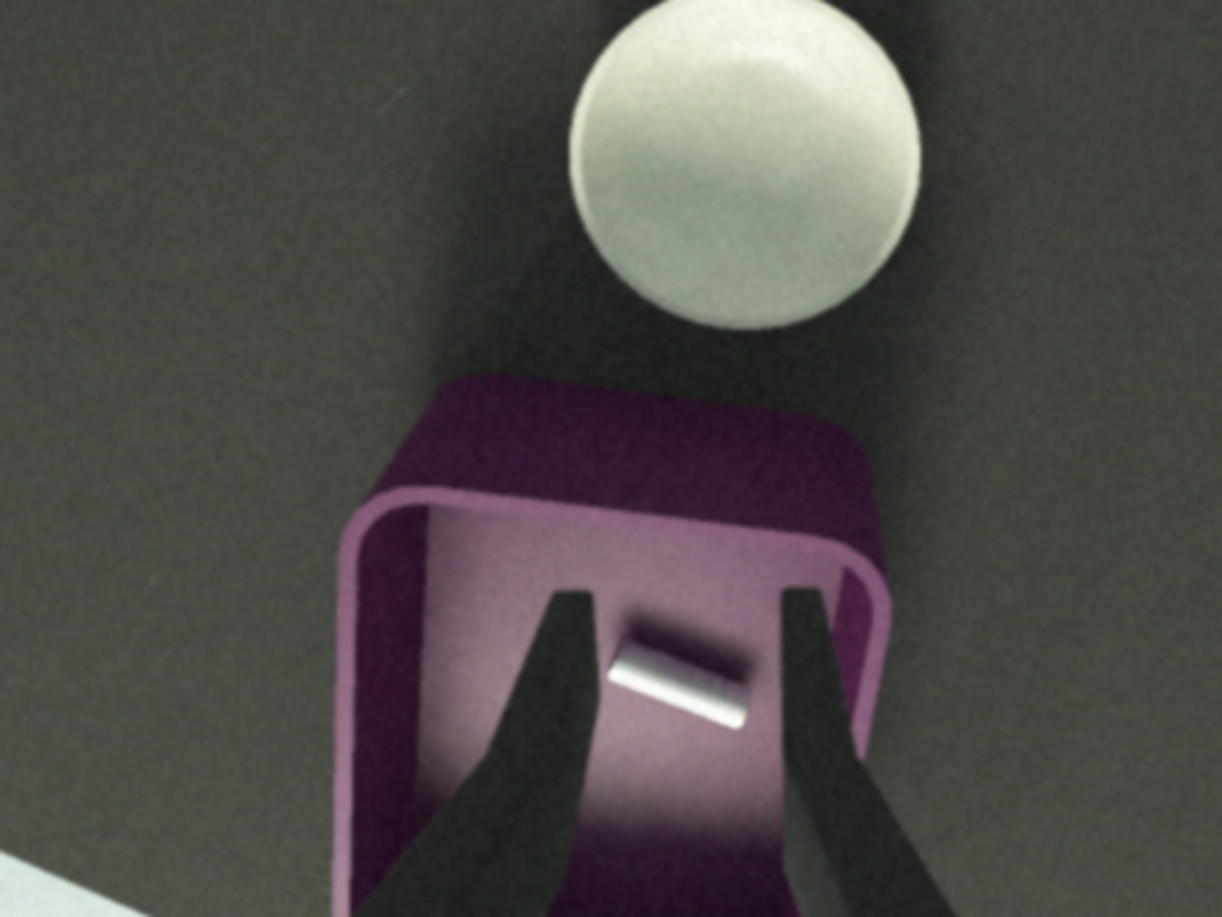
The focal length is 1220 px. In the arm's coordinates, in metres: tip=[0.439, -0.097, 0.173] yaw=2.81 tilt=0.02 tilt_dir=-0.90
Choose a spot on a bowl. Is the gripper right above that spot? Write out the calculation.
Bowl: pixel (745, 157)
Going straight down, the gripper lands at: (750, 154)
Gap right in the picture ≈ -0.001 m
Gap up in the picture ≈ 0.000 m
Picture right, in the arm's axes = (cos(yaw), sin(yaw)) = (cos(2.81), sin(2.81)) = (-0.946, 0.326)
Picture up, in the arm's axes = (-sin(yaw), cos(yaw)) = (-0.326, -0.946)
Move = gap right * picture right + gap up * picture up = -0.001 * (-0.946, 0.326) + 0.000 * (-0.326, -0.946) = (0.001, 0.000) m
Goal = tip + move = (0.439, -0.097) + (0.001, 0.000) = (0.440, -0.097) m
Distance to move = sqrt(0.001^2 + 0.000^2) = 0.001 m
Lined up (within 0.02 m)? 0.001 < 0.02, so yes
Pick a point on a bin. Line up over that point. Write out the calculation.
Bin: pixel (661, 771)
Going straight down, the gripper lands at: (750, 154)
Gap right in the picture ≈ -0.036 m
Gap up in the picture ≈ -0.232 m
Picture right, in the arm's axes = (cos(yaw), sin(yaw)) = (cos(2.81), sin(2.81)) = (-0.946, 0.326)
Picture up, in the arm's axes = (-sin(yaw), cos(yaw)) = (-0.326, -0.946)
Move = gap right * picture right + gap up * picture up = -0.036 * (-0.946, 0.326) + (-0.232) * (-0.326, -0.946) = (0.110, 0.208) m
Goal = tip + move = (0.439, -0.097) + (0.110, 0.208) = (0.549, 0.111) m
Distance to move = sqrt(0.110^2 + 0.208^2) = 0.235 m
Already lined up (within 0.02 m)? 0.235 >= 0.02, so no
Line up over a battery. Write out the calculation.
Battery: pixel (678, 681)
Going straight down, the gripper lands at: (750, 154)
Gap right in the picture ≈ -0.027 m
Gap up in the picture ≈ -0.183 m
Picture right, in the arm's axes = (cos(yaw), sin(yaw)) = (cos(2.81), sin(2.81)) = (-0.946, 0.326)
Picture up, in the arm's axes = (-sin(yaw), cos(yaw)) = (-0.326, -0.946)
Move = gap right * picture right + gap up * picture up = -0.027 * (-0.946, 0.326) + (-0.183) * (-0.326, -0.946) = (0.085, 0.164) m
Goal = tip + move = (0.439, -0.097) + (0.085, 0.164) = (0.524, 0.067) m
Distance to move = sqrt(0.085^2 + 0.164^2) = 0.185 m
Already lined up (within 0.02 m)? 0.185 >= 0.02, so no
